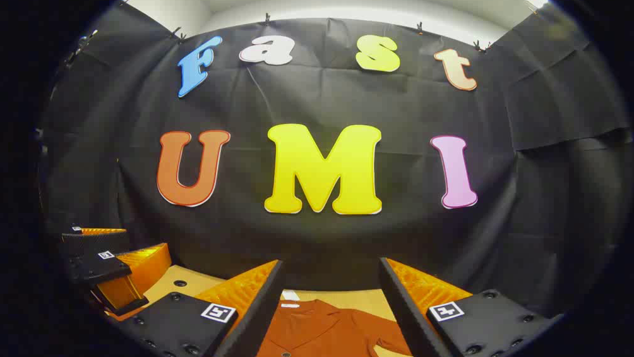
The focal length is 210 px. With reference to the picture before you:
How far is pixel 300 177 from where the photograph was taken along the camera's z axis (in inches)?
23.87

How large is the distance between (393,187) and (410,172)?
8.6cm

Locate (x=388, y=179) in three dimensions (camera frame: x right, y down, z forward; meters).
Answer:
(0.225, 0.005, 0.607)

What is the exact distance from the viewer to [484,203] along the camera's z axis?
0.595m

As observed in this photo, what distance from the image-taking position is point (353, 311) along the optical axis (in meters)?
0.460

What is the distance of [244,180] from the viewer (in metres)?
0.616

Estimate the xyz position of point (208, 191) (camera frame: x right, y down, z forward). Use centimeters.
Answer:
(-36.6, 5.2, 60.8)

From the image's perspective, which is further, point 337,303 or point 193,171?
point 193,171

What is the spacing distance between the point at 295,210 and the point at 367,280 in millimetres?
385

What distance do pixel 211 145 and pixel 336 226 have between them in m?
0.517

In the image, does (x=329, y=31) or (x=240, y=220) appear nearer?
(x=240, y=220)

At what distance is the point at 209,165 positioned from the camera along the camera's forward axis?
61.6 cm

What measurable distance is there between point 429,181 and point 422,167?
0.063m

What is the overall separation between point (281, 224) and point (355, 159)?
320mm

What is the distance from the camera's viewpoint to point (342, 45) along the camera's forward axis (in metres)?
0.687

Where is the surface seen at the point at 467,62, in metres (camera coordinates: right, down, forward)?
(0.753, -0.672, 0.643)

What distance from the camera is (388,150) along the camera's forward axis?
2.029ft

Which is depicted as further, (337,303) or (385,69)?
(385,69)

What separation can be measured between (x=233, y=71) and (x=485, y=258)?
138.5 cm

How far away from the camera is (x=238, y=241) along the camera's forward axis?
1.983ft

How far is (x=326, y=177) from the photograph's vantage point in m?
0.604
